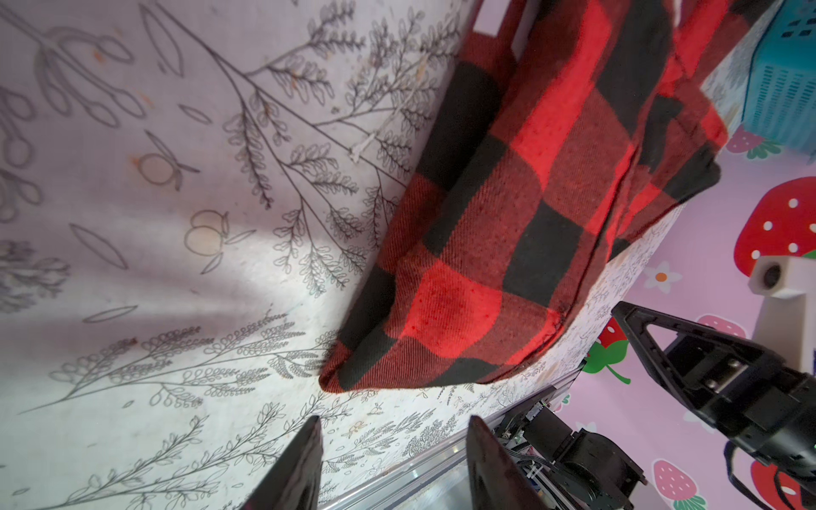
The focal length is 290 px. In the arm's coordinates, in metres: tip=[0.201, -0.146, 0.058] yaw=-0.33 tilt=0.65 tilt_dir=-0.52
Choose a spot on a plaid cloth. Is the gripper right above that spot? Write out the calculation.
Plaid cloth: at (573, 142)
Spot straight below the gripper: (326, 332)
Gap right in the picture: about 0.091 m
Gap up in the picture: about 0.073 m
Picture right, in the arm's axes = (cos(yaw), sin(yaw)) = (cos(-0.33), sin(-0.33)) = (0.946, -0.324)
Picture up, in the arm's axes = (-sin(yaw), cos(yaw)) = (0.324, 0.946)
Move = gap right * picture right + gap up * picture up = 0.091 * (0.946, -0.324) + 0.073 * (0.324, 0.946) = (0.110, 0.040) m
Goal = tip + move = (0.201, -0.146) + (0.110, 0.040) = (0.311, -0.106) m
Length of the move = sqrt(0.110^2 + 0.040^2) = 0.117 m
Lined up (within 0.02 m)? 0.117 >= 0.02, so no
